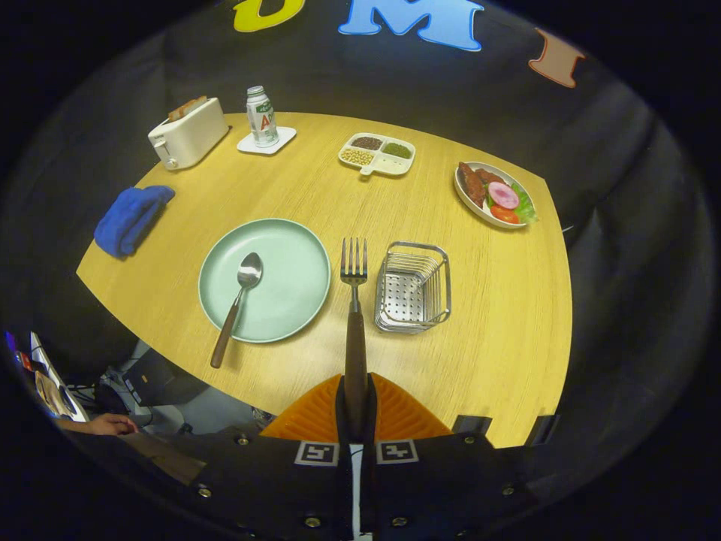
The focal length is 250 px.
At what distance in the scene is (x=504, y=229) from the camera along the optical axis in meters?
0.42

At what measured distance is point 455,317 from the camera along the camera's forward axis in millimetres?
335

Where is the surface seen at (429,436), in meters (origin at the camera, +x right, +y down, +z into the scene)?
(0.028, 0.073, 0.072)

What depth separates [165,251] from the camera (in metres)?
0.36

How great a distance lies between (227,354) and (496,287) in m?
0.43

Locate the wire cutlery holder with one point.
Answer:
(413, 288)

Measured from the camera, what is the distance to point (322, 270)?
34.5 cm

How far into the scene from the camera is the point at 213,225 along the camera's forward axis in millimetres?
393

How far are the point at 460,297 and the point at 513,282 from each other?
11.4 cm

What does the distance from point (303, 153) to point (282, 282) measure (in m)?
0.36

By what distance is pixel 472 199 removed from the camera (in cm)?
41.4

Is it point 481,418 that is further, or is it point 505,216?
point 505,216

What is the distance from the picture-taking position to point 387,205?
42.8 cm

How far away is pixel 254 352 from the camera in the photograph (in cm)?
29.9

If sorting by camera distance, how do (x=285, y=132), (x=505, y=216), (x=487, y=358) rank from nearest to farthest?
(x=487, y=358) < (x=505, y=216) < (x=285, y=132)

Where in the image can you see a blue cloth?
[131, 218]

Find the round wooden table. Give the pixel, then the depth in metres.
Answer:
(511, 315), 0.337 metres

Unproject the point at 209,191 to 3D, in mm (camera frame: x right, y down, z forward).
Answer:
(-321, -198, 432)

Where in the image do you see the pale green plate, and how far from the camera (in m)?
[285,248], 0.368 m

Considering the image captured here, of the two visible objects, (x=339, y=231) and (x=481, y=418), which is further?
(x=339, y=231)

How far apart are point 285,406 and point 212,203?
44.3 cm

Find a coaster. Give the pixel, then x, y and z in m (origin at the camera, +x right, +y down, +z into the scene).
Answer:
(282, 137), at (-0.190, -0.387, 0.511)

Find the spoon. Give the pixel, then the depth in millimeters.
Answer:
(237, 302), 301 millimeters
